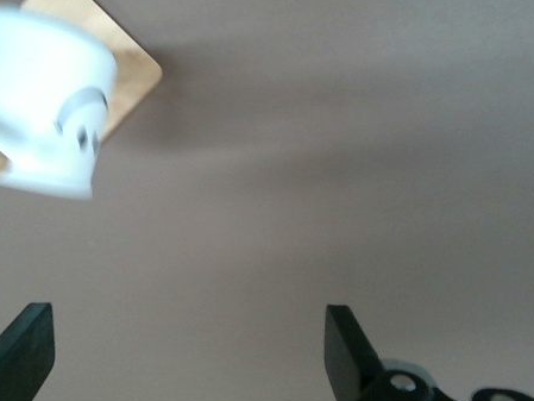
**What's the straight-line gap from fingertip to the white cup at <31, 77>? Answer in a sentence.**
The gap between the jaw tips and the white cup at <31, 77> is about 15.2 centimeters.

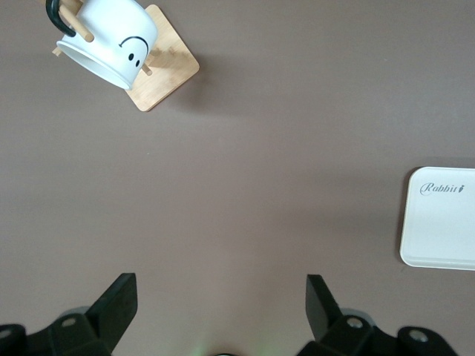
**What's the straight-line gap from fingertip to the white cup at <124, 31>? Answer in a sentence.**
The gap between the jaw tips and the white cup at <124, 31> is about 31.7 centimeters.

